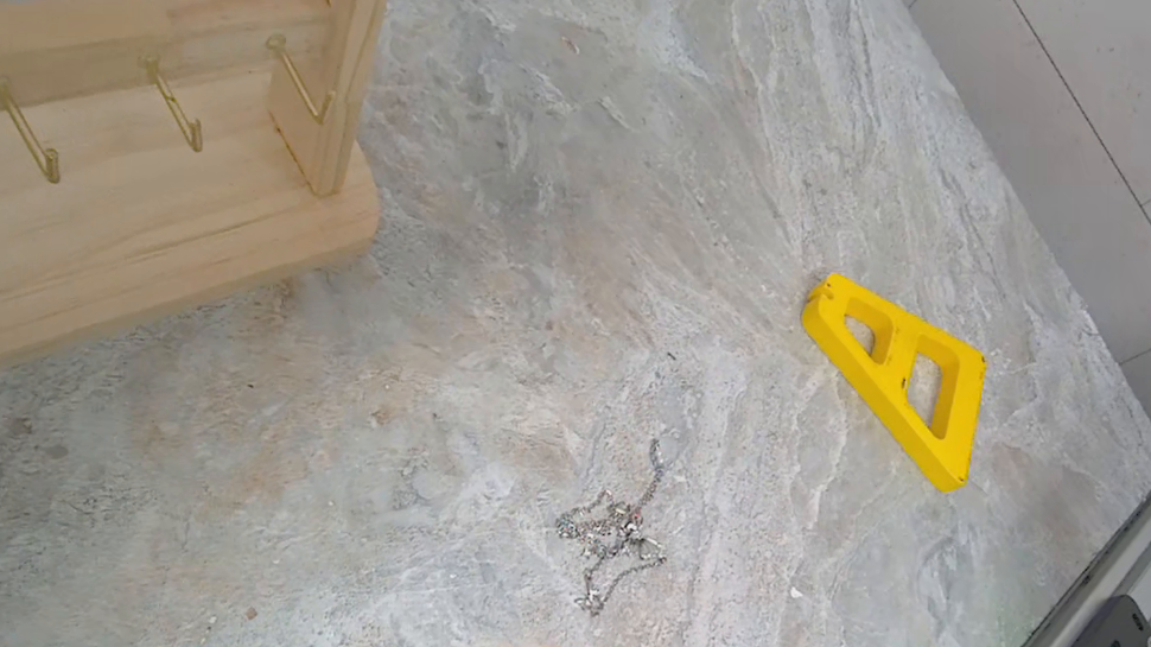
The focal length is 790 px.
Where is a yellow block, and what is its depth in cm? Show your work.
Pixel: (910, 379)
Edge pixels: (837, 273), (974, 440)
Span in pixels = sqrt((974 - 837)^2 + (440 - 273)^2) = 216 px
Physical span ≈ 12.1 cm
Depth = focal length * physical span / span in pixels = 790 * 12.1 / 216 = 44.3 cm
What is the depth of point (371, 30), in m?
0.263
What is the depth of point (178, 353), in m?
0.292
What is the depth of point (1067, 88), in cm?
59.7
